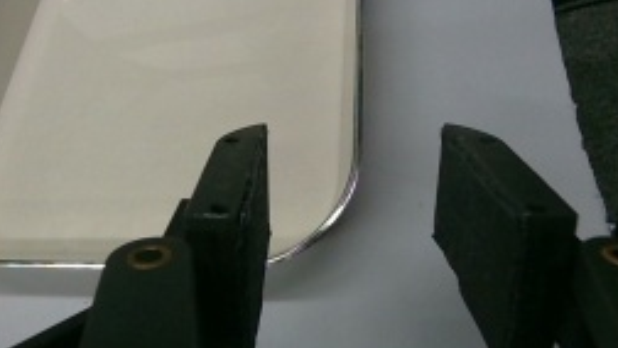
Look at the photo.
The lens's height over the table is 14.3 cm.
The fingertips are 4.1 cm off the table.
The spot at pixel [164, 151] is 0.0 cm above the table.
